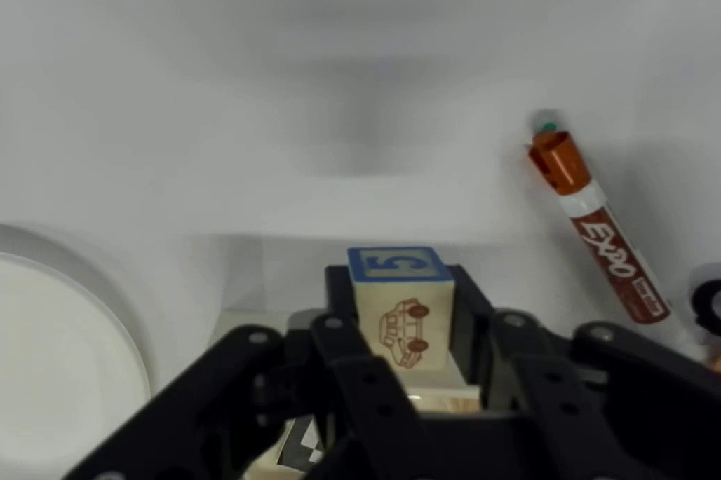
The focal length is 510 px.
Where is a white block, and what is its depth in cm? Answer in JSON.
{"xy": [406, 328], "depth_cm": 15.6}
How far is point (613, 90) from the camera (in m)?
0.221
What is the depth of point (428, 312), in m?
0.154
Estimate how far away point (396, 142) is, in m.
0.230
